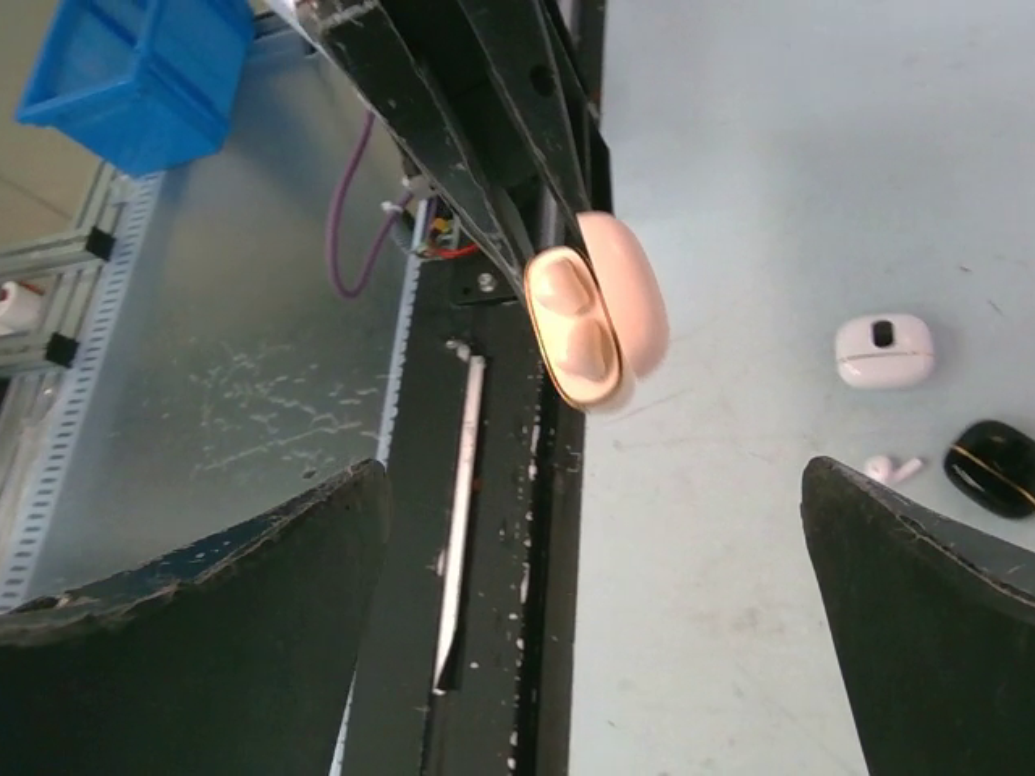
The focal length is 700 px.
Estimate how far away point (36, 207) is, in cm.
143.7
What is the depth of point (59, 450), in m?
0.639
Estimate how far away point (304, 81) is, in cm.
72.5
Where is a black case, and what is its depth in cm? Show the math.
Position in the image: (1003, 468)
Endpoints: (979, 505), (1026, 435)
Span in pixels = √((1026 − 979)² + (505 − 435)²) = 84 px
Physical span ≈ 4.5 cm
Depth = focal length × physical span ÷ span in pixels = 700 × 4.5 ÷ 84 = 37.5 cm
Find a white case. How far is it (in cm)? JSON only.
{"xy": [885, 350], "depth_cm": 40.4}
